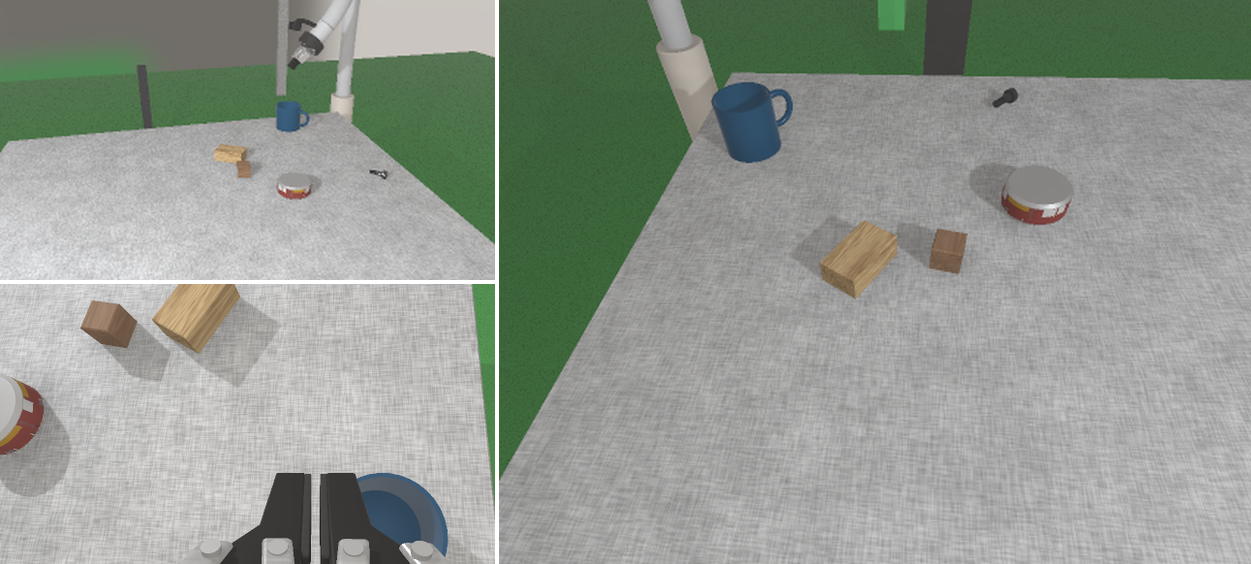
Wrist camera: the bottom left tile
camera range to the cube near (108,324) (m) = 0.407
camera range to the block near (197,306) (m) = 0.384
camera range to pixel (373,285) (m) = 0.371
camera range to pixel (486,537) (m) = 0.264
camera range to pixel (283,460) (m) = 0.340
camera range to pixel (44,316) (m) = 0.489
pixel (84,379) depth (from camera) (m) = 0.440
